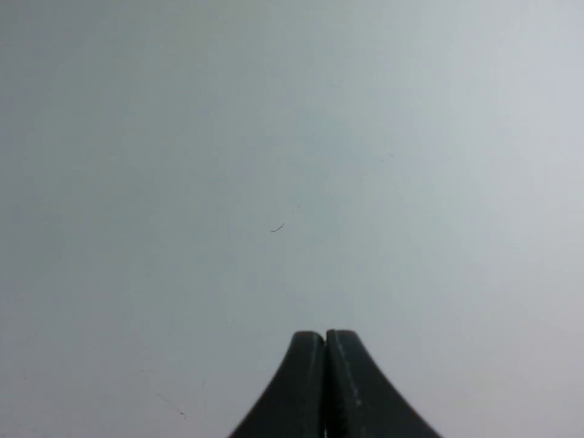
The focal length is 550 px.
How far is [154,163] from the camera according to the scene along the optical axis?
33.7 centimetres

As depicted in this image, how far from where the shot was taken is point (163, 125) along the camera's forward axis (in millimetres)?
341

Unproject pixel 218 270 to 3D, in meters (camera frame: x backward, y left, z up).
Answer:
(-0.336, 0.045, -0.031)

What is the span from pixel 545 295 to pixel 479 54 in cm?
17.7

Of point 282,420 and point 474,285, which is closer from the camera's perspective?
point 282,420

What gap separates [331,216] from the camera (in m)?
0.355

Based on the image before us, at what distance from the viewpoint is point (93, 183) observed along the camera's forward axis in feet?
1.078

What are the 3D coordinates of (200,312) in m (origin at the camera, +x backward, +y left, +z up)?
(-0.331, 0.055, -0.056)

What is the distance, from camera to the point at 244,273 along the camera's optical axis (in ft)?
1.112

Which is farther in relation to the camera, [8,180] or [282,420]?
[8,180]

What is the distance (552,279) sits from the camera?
0.382 metres

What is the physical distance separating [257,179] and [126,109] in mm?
88

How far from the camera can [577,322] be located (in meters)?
0.382

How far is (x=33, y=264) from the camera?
315 millimetres

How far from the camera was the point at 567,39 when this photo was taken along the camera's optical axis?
41.0 cm

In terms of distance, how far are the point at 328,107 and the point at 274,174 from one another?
59mm

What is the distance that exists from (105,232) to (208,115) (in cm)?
9.4

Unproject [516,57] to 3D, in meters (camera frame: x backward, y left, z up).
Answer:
(-0.399, -0.162, 0.117)

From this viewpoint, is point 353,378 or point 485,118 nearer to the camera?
point 353,378

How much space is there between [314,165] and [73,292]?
6.43 inches

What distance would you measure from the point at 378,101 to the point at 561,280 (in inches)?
7.07
